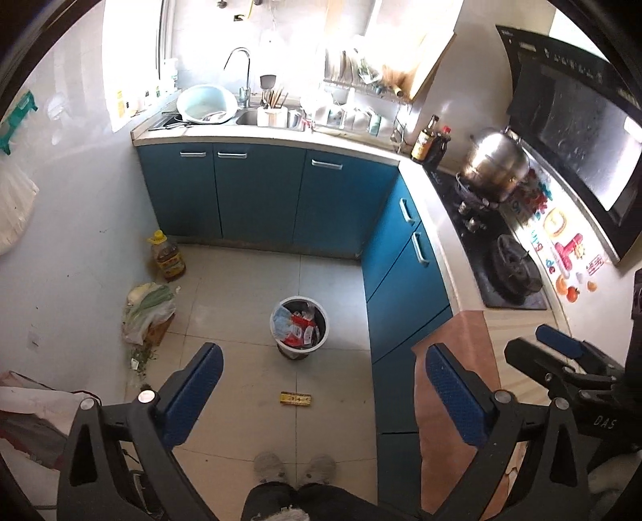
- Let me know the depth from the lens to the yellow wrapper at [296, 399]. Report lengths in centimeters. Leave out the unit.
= 103.8
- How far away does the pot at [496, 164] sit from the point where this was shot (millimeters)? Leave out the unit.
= 700
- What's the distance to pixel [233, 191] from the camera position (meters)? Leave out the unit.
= 1.082
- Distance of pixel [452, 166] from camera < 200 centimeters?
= yes
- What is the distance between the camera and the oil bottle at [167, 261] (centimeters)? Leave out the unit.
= 111.5
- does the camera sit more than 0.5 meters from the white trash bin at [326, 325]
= yes
